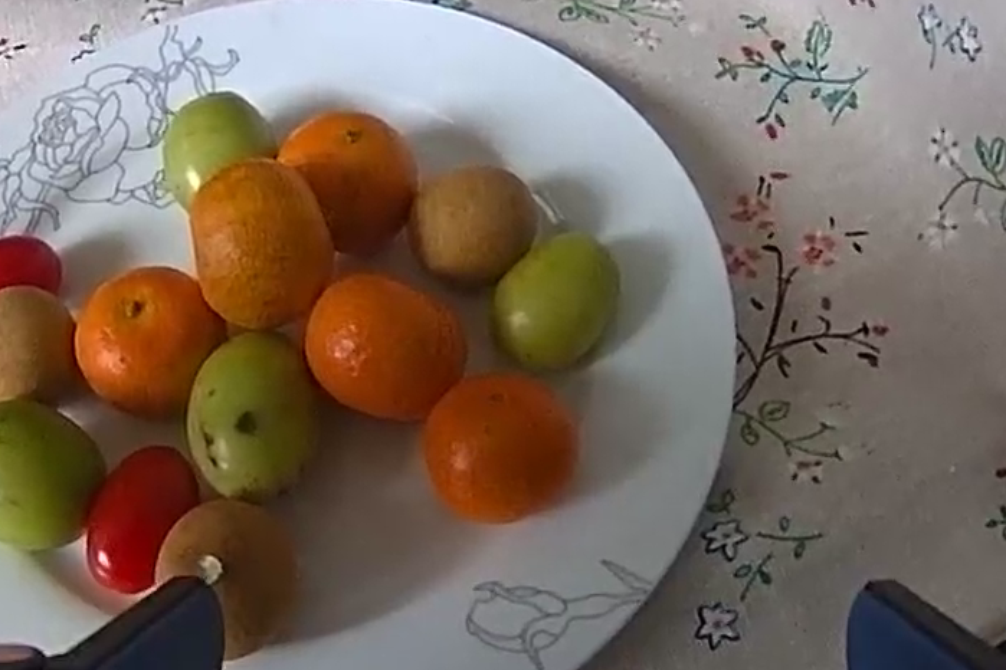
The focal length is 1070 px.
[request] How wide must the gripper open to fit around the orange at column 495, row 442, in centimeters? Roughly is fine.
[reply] roughly 3 cm
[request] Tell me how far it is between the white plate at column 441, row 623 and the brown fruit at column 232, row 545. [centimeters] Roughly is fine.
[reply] roughly 4 cm
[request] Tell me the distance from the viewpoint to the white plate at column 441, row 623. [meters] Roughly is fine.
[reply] roughly 0.20 m
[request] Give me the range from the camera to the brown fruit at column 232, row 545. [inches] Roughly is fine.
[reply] roughly 7 in
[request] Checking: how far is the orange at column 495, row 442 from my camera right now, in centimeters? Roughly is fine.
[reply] roughly 20 cm
